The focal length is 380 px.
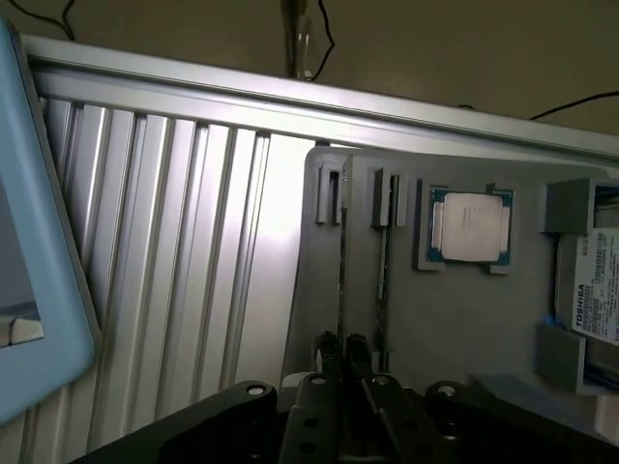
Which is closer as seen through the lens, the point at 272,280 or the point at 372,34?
the point at 272,280

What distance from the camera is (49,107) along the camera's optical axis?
0.786ft

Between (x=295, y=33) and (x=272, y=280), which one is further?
(x=295, y=33)

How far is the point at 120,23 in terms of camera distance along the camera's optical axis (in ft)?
3.431

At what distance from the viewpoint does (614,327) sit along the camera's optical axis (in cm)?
19.7

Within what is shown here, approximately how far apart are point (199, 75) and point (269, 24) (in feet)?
3.192

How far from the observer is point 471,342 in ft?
0.818

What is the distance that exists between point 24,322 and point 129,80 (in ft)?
0.520

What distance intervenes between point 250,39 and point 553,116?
0.931 m

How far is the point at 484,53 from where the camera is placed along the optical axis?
1.128 m

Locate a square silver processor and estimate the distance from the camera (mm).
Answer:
(470, 226), 236 mm

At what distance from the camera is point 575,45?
1.147 metres

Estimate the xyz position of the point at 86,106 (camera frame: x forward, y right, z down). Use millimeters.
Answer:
(241, -142, -83)

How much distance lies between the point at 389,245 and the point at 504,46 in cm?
118.5

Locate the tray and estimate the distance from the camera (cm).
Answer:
(455, 330), 24.9 cm

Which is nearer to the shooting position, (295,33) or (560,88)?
(295,33)

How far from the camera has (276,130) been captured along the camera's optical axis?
0.249 m

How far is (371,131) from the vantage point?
9.94 inches

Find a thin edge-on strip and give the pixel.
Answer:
(341, 271)

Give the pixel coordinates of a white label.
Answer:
(598, 289)

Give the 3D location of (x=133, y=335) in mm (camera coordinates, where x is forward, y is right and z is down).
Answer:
(244, -113, 64)
